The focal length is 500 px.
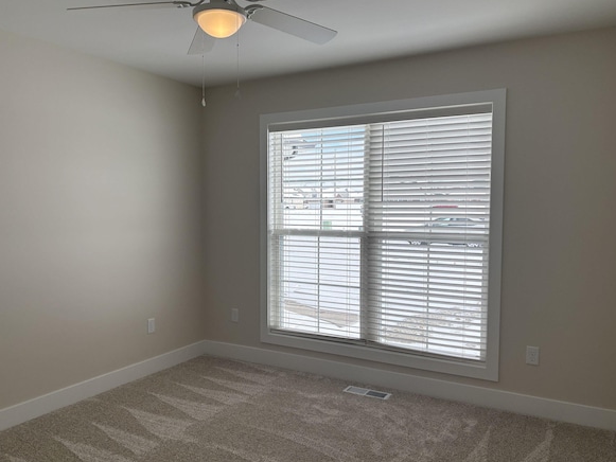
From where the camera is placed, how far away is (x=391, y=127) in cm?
381

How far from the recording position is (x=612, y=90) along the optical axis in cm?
307

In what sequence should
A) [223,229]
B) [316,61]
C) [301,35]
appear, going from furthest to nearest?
1. [223,229]
2. [316,61]
3. [301,35]

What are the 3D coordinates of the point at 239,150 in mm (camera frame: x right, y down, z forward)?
(-624, -723, 4470)

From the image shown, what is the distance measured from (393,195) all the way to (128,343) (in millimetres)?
2430

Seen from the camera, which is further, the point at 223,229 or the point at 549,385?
the point at 223,229

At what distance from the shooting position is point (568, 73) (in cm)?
318

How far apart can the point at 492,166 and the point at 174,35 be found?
7.47 feet

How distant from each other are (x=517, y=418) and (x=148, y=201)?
321 cm

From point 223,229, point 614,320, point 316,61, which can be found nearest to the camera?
point 614,320

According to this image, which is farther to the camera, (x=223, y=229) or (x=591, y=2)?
(x=223, y=229)

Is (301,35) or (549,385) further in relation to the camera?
(549,385)

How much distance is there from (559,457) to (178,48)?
348cm

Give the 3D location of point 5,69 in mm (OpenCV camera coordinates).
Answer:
(-1887, -1009, 3058)

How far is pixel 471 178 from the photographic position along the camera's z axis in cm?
352

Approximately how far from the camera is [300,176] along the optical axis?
4.24 metres

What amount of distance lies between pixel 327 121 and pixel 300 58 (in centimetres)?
57

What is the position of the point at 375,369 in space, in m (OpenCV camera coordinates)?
(0.53, 1.09, 3.90)

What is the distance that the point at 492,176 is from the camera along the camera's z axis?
341cm

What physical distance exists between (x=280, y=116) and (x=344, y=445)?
8.66 feet

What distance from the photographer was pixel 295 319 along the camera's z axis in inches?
170

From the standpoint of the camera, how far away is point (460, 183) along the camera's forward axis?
11.7 feet

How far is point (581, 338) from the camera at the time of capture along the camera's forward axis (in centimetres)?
320
